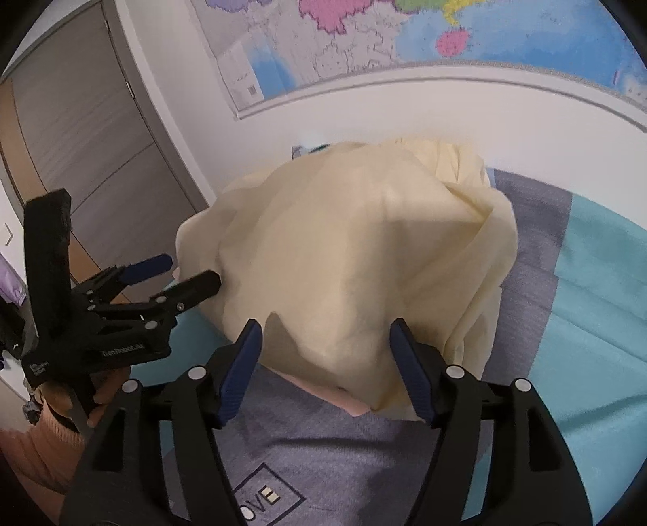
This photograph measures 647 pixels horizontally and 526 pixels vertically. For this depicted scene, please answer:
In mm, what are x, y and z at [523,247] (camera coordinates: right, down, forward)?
(185, -19, 178)

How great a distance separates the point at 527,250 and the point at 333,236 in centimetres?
18.5

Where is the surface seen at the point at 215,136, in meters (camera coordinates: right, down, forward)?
(-0.372, -0.449, 0.721)

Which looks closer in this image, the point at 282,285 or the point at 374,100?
the point at 282,285

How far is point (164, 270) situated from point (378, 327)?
21.9 centimetres

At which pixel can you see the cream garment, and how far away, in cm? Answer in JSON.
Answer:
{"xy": [356, 259], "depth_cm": 12.5}

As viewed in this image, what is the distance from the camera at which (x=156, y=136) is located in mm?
968

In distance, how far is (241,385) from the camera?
0.255ft

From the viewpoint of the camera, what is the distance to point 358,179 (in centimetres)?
14.9

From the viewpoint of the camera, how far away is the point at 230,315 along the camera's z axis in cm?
15.0

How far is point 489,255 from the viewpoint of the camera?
3.87 inches

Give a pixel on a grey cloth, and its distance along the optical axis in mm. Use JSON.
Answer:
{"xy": [324, 453], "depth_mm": 129}

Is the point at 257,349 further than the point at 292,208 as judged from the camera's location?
No

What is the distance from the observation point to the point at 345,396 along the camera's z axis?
139 millimetres

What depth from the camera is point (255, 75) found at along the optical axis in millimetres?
378

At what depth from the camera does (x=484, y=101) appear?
15.9cm

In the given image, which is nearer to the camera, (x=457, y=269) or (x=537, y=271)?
(x=457, y=269)

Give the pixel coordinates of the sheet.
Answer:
[599,304]

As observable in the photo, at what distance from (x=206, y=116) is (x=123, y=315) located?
81.9 cm

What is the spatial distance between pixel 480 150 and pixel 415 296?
192 millimetres

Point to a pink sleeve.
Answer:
[28, 449]
